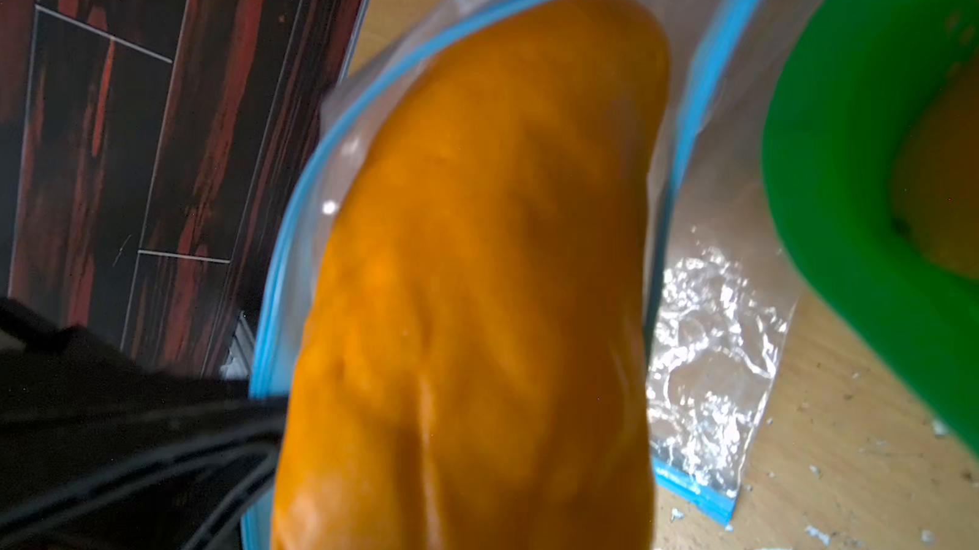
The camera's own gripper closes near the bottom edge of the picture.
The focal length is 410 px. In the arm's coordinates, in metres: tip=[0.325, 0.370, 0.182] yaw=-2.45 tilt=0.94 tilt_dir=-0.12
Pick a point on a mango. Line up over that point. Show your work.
Mango: at (476, 307)
Where the gripper would land: (449, 523)
Gap right in the image ~ 0.030 m
Gap up in the image ~ 0.043 m
Image right, in the arm's axes = (cos(yaw), sin(yaw)) = (cos(-2.45), sin(-2.45)) = (-0.770, -0.638)
Image up, in the arm's axes = (-sin(yaw), cos(yaw)) = (0.638, -0.770)
Move = gap right * image right + gap up * image up = 0.030 * (-0.770, -0.638) + 0.043 * (0.638, -0.770) = (0.004, -0.052) m
New position = tip + move = (0.325, 0.370) + (0.004, -0.052) = (0.329, 0.318) m
Distance to move = sqrt(0.004**2 + (-0.052)**2) = 0.052 m
Lined up before the move (within 0.02 m)? 0.052 >= 0.02, so no
